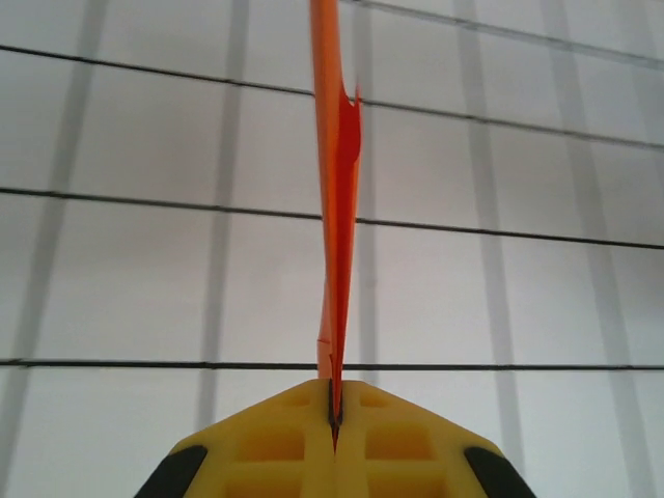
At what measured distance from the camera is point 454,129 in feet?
1.090

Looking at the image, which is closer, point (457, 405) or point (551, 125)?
point (457, 405)

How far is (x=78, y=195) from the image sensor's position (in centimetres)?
25.5

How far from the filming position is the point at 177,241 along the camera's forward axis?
260 mm

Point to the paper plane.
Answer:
(334, 208)

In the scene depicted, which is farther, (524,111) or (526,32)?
(526,32)

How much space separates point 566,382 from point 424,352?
0.111 metres

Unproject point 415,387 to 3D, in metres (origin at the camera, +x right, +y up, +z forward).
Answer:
(0.056, -0.089, 0.268)

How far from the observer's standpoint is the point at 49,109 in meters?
0.265

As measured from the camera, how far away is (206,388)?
24.0 cm

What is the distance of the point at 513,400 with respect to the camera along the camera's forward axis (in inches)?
11.02

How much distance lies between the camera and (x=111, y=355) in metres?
0.234

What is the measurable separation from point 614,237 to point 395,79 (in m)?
0.224

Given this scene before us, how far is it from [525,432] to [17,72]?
1.361 ft

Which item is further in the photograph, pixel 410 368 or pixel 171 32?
pixel 171 32

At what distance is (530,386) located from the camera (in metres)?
0.285

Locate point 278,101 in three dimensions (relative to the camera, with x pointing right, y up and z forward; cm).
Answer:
(-3.8, 11.1, 30.4)

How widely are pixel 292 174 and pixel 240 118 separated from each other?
0.056 metres
